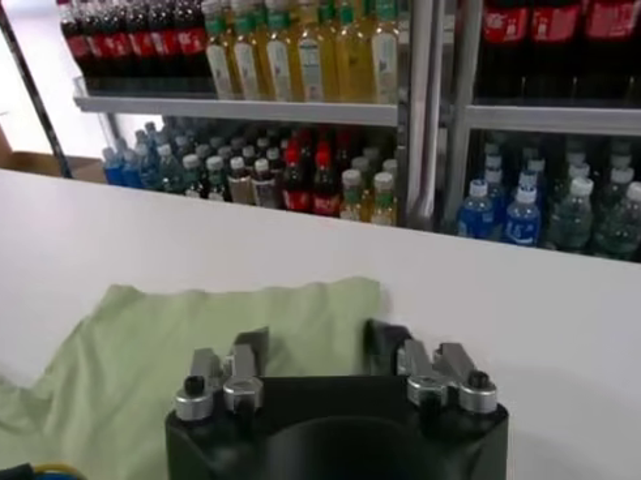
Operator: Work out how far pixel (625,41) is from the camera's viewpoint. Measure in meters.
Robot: 0.619
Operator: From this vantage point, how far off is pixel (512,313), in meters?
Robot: 0.337
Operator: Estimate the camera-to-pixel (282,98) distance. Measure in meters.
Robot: 0.859
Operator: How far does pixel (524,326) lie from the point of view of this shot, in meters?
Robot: 0.325
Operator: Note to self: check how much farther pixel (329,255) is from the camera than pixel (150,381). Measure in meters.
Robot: 0.108
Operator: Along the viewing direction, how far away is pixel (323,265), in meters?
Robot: 0.408
